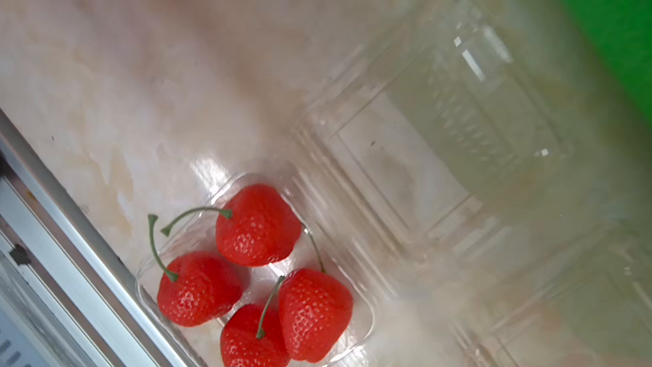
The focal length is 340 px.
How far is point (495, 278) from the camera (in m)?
0.17
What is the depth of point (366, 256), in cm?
18.1
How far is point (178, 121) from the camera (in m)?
0.18
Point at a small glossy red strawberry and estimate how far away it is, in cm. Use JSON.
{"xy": [316, 301], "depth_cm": 15.9}
